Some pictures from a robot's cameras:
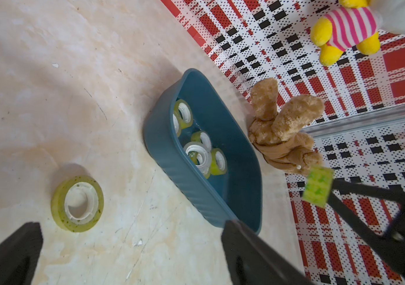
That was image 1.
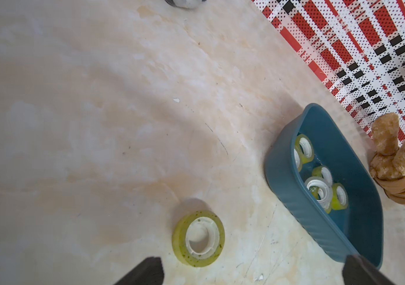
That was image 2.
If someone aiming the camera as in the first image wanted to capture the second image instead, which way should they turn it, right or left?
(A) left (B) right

(A) left

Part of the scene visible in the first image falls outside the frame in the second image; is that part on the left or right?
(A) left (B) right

(B) right

